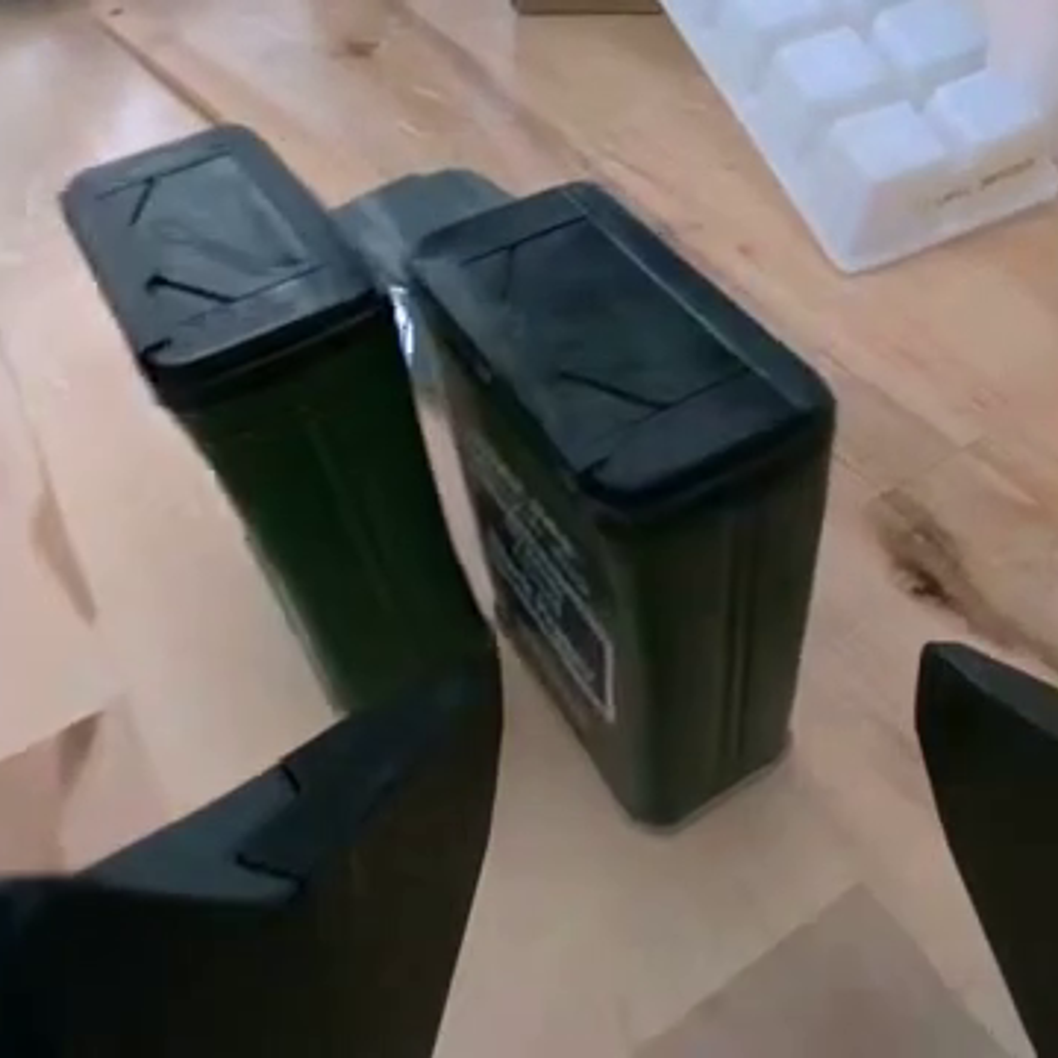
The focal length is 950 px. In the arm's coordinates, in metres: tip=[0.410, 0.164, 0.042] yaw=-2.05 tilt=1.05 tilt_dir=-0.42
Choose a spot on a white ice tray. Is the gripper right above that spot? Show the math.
White ice tray: at (903, 136)
Where the gripper would land: (738, 860)
Offset right in the image ≈ 0.054 m
Offset up in the image ≈ 0.170 m
Image right, in the arm's axes = (cos(yaw), sin(yaw)) = (cos(-2.05), sin(-2.05)) = (-0.461, -0.887)
Image up, in the arm's axes = (-sin(yaw), cos(yaw)) = (0.887, -0.461)
Move = offset right · image right + offset up · image up = 0.054 · (-0.461, -0.887) + 0.170 · (0.887, -0.461) = (0.126, -0.126) m
Goal = tip + move = (0.410, 0.164) + (0.126, -0.126) = (0.536, 0.038) m
Distance to move = √(0.126² + (-0.126)²) = 0.178 m
Lined up (within 0.02 m)? 0.178 ≥ 0.02, so no
